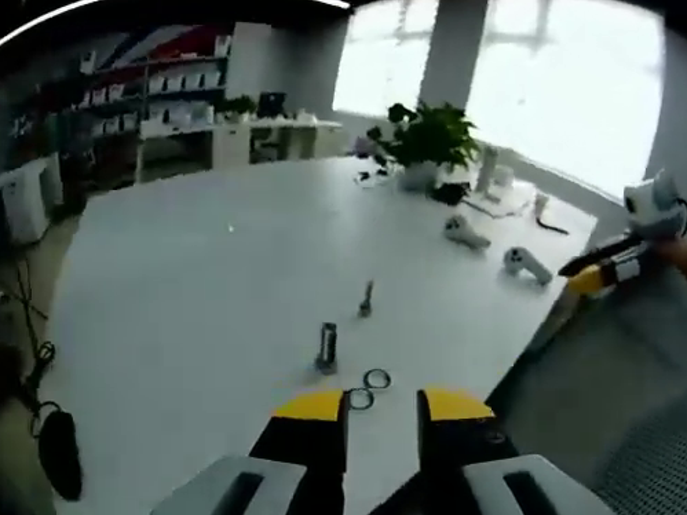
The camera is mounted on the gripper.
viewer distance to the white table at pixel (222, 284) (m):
0.48
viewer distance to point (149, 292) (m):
0.43
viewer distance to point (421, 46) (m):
2.74
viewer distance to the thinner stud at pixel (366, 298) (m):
0.44
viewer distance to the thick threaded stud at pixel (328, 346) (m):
0.33
